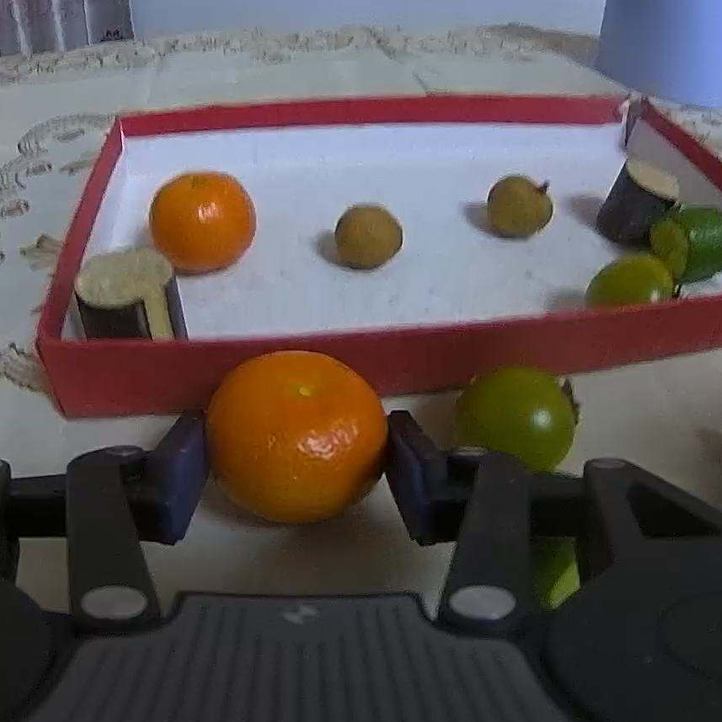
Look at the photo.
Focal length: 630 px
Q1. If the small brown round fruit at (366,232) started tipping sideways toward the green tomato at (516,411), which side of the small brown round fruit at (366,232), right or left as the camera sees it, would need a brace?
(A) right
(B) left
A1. A

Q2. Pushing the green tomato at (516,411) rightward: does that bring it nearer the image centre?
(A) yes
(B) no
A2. B

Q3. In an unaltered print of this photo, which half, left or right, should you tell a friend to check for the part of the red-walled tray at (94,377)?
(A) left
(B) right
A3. A

